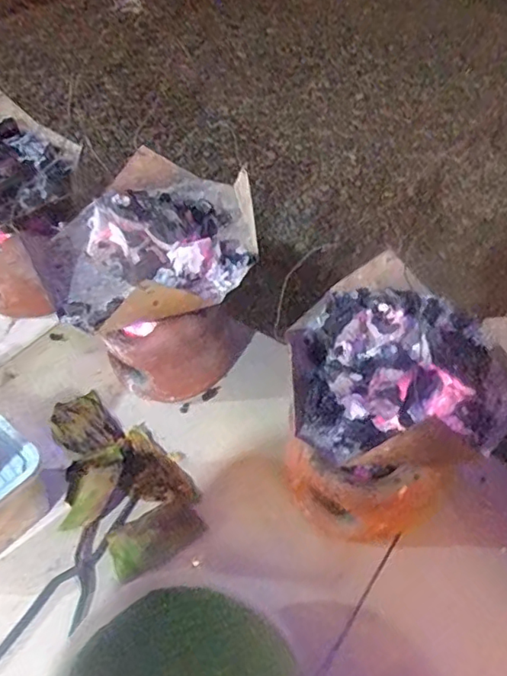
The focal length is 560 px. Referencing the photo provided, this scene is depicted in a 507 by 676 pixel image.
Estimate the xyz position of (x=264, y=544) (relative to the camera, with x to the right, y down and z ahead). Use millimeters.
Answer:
(14, 252, 684)

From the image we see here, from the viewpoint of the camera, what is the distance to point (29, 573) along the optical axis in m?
0.648

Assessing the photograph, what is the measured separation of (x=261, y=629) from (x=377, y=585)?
0.169m

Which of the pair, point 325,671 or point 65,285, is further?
point 65,285

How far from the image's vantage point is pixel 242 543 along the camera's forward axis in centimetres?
68.2

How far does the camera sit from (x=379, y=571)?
0.656 metres

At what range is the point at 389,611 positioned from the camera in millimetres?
632

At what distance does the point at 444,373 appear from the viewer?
54.3 centimetres

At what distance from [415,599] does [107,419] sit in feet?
1.490

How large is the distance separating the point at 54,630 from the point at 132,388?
318 mm

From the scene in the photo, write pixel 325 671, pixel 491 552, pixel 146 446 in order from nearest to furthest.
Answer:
pixel 325 671, pixel 491 552, pixel 146 446

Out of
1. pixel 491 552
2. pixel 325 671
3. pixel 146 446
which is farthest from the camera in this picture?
pixel 146 446

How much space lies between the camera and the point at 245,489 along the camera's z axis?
736 mm

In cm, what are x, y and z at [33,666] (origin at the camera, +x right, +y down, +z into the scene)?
(-23.3, 35.0, 60.0)

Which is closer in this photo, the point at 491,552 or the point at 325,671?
the point at 325,671

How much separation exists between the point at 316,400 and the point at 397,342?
10.9 cm

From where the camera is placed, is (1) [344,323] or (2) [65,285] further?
(2) [65,285]

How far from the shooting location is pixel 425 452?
499 millimetres

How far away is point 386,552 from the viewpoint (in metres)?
0.665

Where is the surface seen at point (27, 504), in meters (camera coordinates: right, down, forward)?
(-0.260, 0.191, 0.649)

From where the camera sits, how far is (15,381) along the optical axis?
830 mm

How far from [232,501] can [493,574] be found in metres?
0.320

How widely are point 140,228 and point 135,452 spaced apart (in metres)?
0.295
